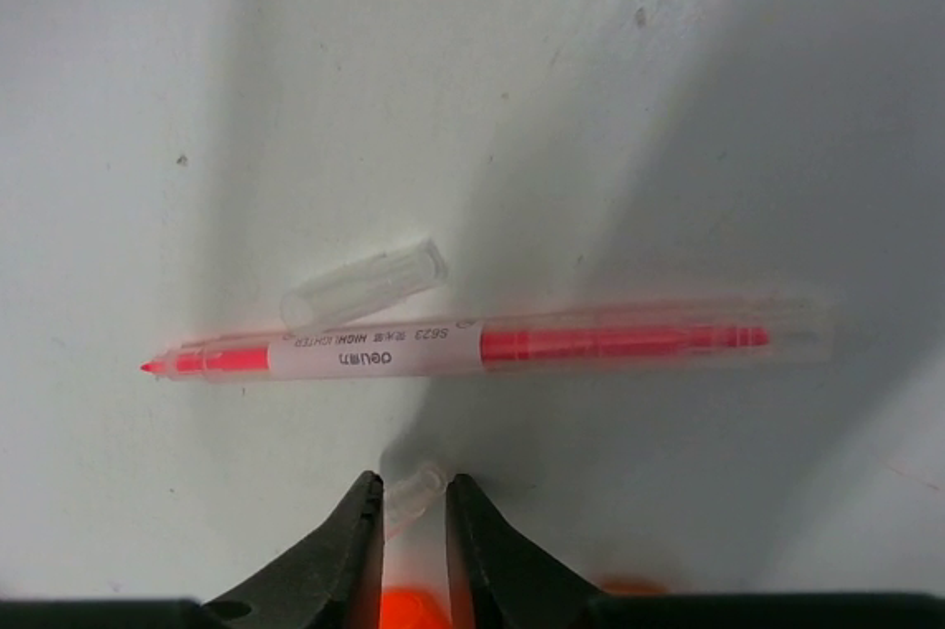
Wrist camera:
Compute the lateral displacement of the red pen at pixel (x=664, y=335) from the center of the fingertips. right 1.6 inches
depth of the red pen at pixel (x=664, y=335) about 4.1 inches
